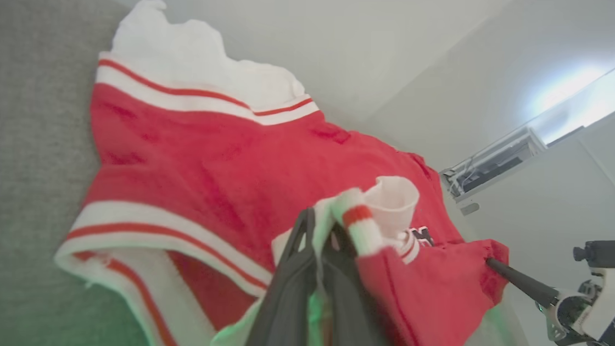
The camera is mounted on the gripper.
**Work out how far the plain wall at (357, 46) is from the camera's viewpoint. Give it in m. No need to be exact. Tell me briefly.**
The depth of the plain wall at (357, 46) is 0.47 m.

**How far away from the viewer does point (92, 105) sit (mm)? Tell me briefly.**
Measured from the camera, point (92, 105) is 144 mm away.

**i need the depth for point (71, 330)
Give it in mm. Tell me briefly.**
From where the picture was taken, point (71, 330) is about 91 mm away.

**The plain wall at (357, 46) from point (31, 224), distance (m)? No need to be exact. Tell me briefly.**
The distance separating the plain wall at (357, 46) and point (31, 224) is roughly 0.48 m.

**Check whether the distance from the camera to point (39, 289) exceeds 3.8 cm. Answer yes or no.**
yes

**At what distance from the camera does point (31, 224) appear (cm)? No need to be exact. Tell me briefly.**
The distance between the lens and point (31, 224) is 10 cm.

